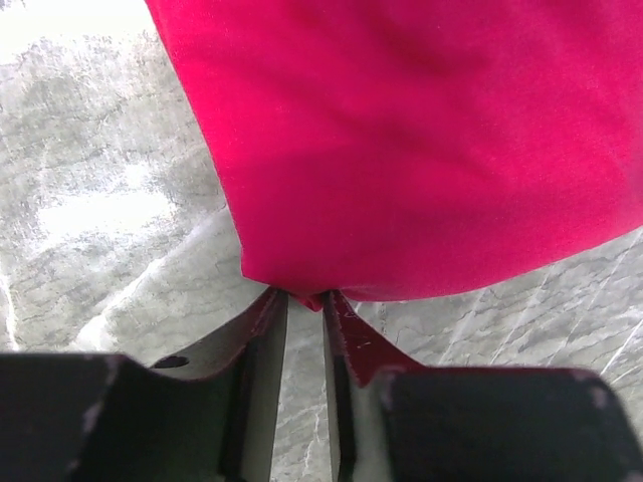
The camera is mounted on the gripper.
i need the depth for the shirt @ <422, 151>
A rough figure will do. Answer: In camera coordinates, the shirt @ <422, 151> has a depth of 13 centimetres.
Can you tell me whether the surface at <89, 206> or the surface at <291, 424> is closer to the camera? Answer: Of the surface at <89, 206> and the surface at <291, 424>, the camera is closer to the surface at <89, 206>.
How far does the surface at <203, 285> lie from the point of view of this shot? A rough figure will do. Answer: The surface at <203, 285> has a depth from the camera of 15 centimetres.
